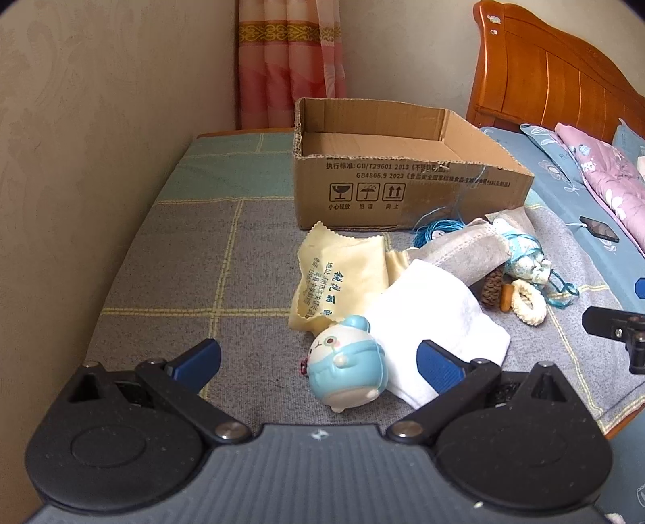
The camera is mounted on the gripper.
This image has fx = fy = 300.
the blue toy at pixel (346, 361) how wide
In millimetres, please. Return JSON.
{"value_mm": 44}

whats closer to the camera the cardboard box or the white cloth at pixel (428, 304)
Return JSON.
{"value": "white cloth"}

